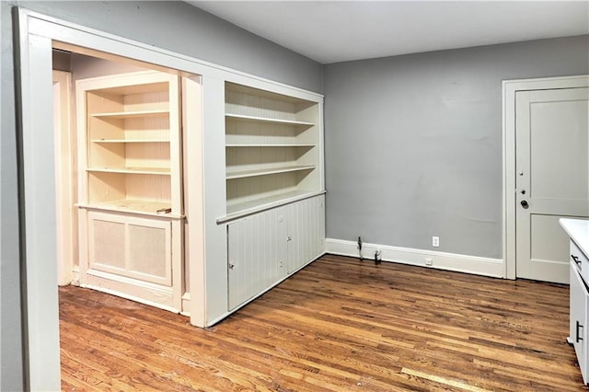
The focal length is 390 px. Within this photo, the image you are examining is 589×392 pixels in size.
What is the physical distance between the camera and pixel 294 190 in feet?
17.0

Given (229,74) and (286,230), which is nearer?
(229,74)

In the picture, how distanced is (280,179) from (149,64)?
99.3 inches

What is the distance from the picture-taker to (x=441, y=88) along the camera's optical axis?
4441 mm

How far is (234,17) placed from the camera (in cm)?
317

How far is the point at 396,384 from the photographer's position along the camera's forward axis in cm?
236

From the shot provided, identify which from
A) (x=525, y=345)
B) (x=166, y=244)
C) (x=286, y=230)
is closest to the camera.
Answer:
(x=525, y=345)

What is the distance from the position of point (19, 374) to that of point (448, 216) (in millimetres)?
4140

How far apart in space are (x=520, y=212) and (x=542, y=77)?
1395mm

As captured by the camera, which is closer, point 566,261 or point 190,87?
point 190,87

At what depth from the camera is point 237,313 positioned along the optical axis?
342 cm

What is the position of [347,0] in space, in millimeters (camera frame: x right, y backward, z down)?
(389, -2859, -1437)

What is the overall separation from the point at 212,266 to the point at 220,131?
1.11 metres

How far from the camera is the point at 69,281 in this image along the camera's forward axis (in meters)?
4.13

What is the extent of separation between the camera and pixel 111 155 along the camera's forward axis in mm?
4152

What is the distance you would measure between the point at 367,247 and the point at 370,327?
1960mm

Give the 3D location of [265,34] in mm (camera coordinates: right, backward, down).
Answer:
(-271, -3645, -1512)

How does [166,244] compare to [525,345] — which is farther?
[166,244]

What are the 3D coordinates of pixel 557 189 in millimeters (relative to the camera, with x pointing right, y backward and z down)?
(2692, -3988, -71)

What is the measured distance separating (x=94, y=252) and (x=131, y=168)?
3.08 feet

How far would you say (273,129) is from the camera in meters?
4.71

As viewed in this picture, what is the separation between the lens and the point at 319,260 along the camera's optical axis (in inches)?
196

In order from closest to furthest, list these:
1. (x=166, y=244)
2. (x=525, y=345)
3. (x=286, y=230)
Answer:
1. (x=525, y=345)
2. (x=166, y=244)
3. (x=286, y=230)
